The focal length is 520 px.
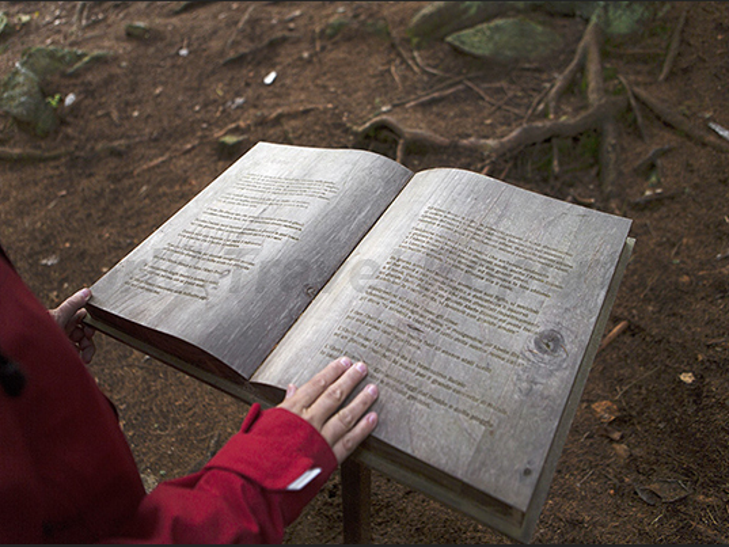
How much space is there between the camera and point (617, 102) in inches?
152

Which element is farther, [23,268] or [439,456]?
[23,268]

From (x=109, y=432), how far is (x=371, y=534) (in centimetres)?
154

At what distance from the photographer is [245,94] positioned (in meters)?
4.76

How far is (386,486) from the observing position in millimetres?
2511

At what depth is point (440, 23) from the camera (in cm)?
464

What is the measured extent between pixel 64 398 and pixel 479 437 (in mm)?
821

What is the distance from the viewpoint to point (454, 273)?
146cm

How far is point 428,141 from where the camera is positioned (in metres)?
3.69

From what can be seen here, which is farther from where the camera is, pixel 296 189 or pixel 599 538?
pixel 599 538

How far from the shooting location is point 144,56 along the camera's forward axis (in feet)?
17.8

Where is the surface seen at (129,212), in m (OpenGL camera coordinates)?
(-1.84, 0.48, -3.97)

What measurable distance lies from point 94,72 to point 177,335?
517 centimetres

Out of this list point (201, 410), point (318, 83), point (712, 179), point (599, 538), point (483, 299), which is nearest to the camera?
point (483, 299)

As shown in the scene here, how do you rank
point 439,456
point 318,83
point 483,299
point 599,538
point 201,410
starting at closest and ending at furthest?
point 439,456, point 483,299, point 599,538, point 201,410, point 318,83

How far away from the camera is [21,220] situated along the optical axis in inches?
160

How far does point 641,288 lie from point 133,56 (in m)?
5.33

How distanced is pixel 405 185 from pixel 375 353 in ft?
2.66

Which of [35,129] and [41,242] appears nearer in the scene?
[41,242]

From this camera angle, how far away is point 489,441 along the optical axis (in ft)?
3.70

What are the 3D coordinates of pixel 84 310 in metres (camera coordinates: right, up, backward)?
(-0.88, -0.12, -1.60)

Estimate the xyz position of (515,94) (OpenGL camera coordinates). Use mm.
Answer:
(1194, 1423, -4134)

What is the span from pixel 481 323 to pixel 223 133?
3671 millimetres
